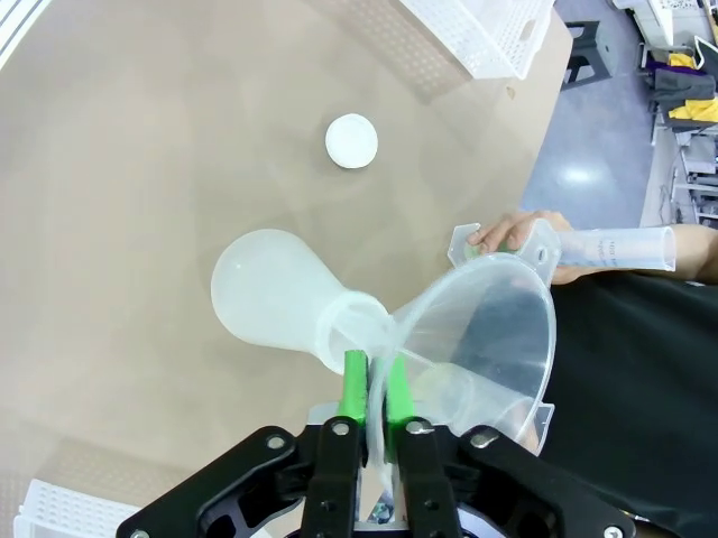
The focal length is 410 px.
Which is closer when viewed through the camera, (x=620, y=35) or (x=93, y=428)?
(x=93, y=428)

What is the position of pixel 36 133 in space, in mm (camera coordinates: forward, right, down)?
(236, -261, -115)

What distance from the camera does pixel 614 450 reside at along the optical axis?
0.354 meters

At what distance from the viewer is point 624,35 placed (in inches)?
101.41

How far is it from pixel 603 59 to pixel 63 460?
2331 millimetres

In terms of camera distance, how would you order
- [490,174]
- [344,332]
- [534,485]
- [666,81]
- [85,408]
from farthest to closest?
1. [666,81]
2. [490,174]
3. [85,408]
4. [344,332]
5. [534,485]

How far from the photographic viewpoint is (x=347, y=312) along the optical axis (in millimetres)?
225

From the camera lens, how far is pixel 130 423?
12.32 inches

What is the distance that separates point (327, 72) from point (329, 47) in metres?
0.028

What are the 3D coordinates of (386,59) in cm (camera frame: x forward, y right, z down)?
(39.9, 2.6, -23.6)

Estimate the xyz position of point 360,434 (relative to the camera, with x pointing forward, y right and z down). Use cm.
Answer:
(10.4, 0.0, 4.2)

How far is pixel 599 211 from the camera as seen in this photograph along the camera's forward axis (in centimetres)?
252.6

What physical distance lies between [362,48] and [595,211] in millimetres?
2652

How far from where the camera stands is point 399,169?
16.93 inches

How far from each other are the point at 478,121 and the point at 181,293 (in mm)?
404

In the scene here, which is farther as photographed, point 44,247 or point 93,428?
point 93,428

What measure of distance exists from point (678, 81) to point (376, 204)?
346.1 centimetres

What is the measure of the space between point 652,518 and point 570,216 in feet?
7.594

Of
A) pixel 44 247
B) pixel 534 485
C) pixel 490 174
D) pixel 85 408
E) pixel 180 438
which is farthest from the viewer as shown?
pixel 490 174

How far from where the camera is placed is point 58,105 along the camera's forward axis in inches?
9.53

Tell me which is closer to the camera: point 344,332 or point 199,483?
point 199,483

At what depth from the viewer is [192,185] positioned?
318 mm

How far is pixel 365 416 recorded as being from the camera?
0.384ft
